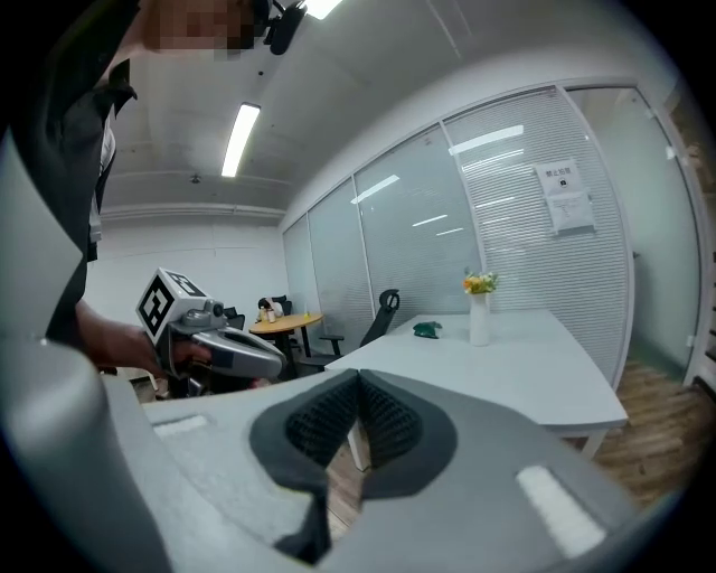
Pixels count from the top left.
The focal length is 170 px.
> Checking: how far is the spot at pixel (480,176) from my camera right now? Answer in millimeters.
975 millimeters
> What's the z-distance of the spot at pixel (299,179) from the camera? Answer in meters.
2.670 meters
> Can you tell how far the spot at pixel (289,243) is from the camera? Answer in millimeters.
3131 millimeters
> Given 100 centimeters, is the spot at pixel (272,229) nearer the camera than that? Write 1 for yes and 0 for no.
0
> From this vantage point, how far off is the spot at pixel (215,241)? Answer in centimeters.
243.6 centimeters
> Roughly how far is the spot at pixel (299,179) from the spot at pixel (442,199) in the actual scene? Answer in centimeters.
263.2 centimeters
